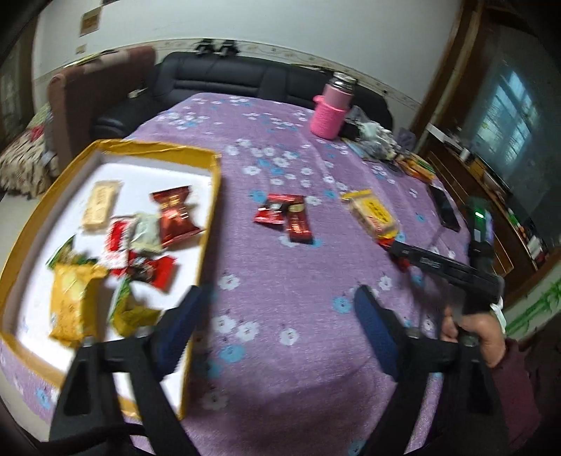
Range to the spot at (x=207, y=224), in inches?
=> 7.6 in
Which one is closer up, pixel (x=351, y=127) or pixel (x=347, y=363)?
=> pixel (x=347, y=363)
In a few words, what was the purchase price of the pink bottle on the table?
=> The photo cannot show that.
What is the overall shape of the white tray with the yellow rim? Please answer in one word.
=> Rectangular
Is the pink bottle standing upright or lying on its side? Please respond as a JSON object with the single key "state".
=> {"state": "upright"}
